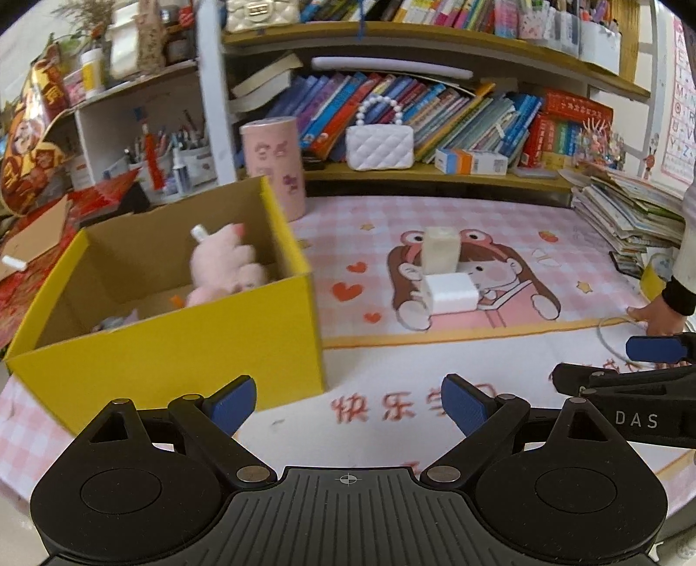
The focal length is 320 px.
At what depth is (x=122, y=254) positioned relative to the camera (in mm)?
309

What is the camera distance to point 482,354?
0.278m

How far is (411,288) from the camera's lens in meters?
0.354

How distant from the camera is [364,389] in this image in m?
0.255

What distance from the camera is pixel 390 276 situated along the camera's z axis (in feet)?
1.224

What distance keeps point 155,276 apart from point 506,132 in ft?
2.246

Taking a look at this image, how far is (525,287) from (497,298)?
0.162 feet

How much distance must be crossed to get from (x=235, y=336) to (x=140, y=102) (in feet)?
3.038

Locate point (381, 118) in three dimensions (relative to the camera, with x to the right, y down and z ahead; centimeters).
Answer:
(6.0, -34.5, 54.9)

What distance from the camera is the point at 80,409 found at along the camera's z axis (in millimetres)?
171

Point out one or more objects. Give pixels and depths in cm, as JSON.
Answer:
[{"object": "yellow cardboard box", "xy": [175, 348], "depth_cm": 17.3}]

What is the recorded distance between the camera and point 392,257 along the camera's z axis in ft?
1.328

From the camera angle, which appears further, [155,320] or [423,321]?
[423,321]

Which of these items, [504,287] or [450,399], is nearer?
[450,399]

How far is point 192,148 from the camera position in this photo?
642 mm

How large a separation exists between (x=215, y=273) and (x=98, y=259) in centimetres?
17.3

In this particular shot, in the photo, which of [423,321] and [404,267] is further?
[404,267]

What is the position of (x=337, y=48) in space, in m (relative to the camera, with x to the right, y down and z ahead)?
(-0.024, -0.489, 0.496)
